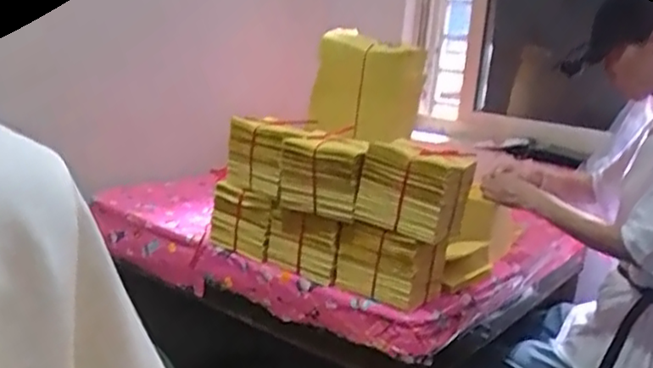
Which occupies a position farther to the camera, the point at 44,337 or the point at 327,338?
the point at 327,338

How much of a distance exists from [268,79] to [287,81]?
0.093 metres

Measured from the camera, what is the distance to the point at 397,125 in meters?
1.586

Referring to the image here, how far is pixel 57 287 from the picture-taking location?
0.207 metres

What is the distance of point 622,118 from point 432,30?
857 millimetres

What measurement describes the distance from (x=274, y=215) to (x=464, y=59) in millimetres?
1246

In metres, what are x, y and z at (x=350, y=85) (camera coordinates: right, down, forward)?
(0.061, -0.250, 1.696)

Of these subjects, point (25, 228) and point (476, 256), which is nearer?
point (25, 228)

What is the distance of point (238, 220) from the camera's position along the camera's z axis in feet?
4.721

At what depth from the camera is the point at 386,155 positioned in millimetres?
1206

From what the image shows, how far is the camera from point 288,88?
1.873 m

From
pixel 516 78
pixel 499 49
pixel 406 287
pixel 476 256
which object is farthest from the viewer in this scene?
pixel 516 78

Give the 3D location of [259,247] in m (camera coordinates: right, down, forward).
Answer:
(-0.142, 0.133, 1.409)

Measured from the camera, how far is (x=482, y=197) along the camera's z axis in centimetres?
152.0

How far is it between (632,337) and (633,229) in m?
0.269

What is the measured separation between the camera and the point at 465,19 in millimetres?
2299

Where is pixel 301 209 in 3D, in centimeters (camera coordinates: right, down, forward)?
(-4.9, 4.9, 131.5)

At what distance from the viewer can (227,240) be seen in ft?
4.817

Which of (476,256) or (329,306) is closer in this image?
(329,306)

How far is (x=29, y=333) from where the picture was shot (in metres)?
0.197

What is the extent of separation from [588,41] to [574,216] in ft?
1.339

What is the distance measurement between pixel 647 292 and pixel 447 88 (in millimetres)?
1163

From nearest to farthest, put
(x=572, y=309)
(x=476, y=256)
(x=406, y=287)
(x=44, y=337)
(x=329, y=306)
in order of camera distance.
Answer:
(x=44, y=337) → (x=406, y=287) → (x=329, y=306) → (x=476, y=256) → (x=572, y=309)
